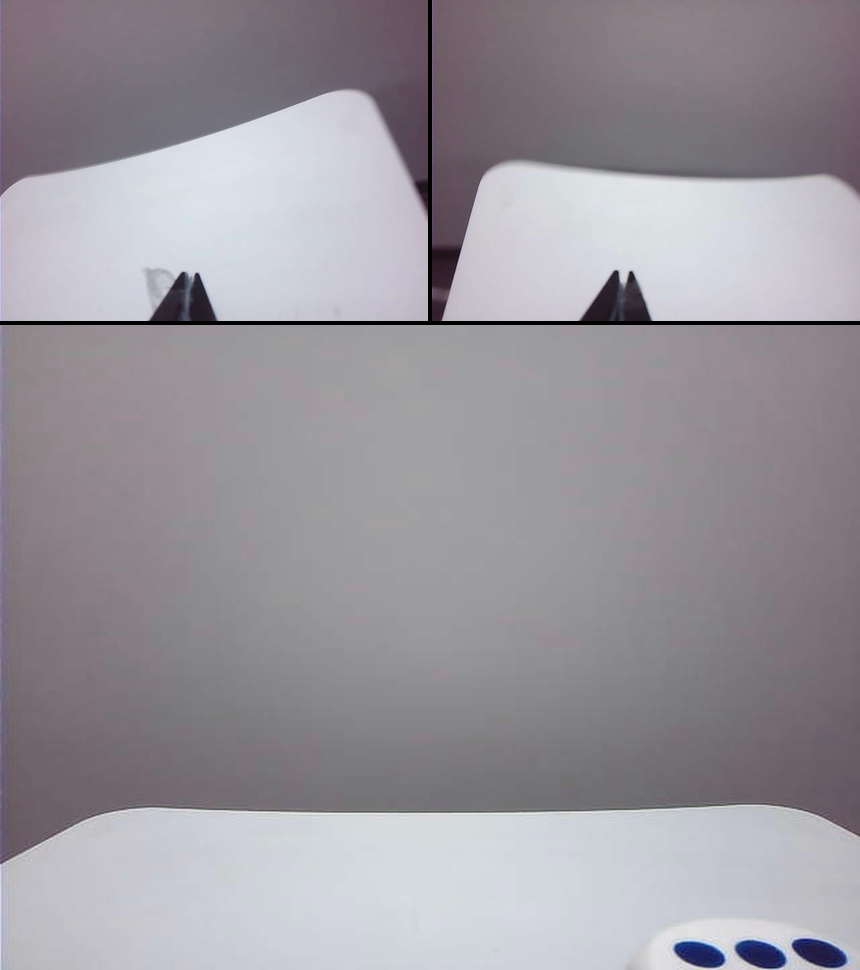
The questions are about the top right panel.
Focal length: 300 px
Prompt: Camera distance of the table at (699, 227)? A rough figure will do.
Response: 458 mm

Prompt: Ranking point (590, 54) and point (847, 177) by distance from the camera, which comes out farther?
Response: Point (847, 177)

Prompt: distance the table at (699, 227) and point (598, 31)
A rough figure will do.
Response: 485 mm

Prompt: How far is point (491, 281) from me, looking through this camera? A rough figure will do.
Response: 319 mm

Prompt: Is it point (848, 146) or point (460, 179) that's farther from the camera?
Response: Point (848, 146)

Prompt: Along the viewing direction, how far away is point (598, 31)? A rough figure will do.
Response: 676 mm

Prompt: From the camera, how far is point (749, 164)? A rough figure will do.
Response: 1011 mm

